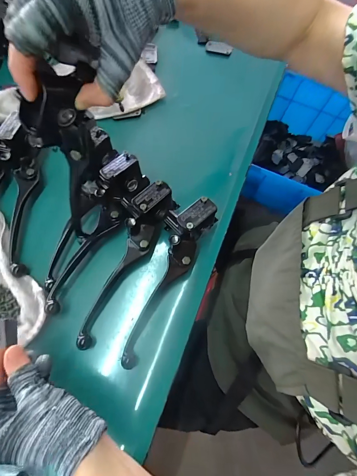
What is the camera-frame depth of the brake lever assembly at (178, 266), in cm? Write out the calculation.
Edges: (212, 201), (121, 365)
Physical size across the line of sight ≈ 24.0 cm
Apparent size = √((212 − 121)² + (365 − 201)²) = 188 px
Focal length ≈ 270 px
Depth = focal length × physical size ÷ apparent size = 270 × 24.0 ÷ 188 = 34.5 cm
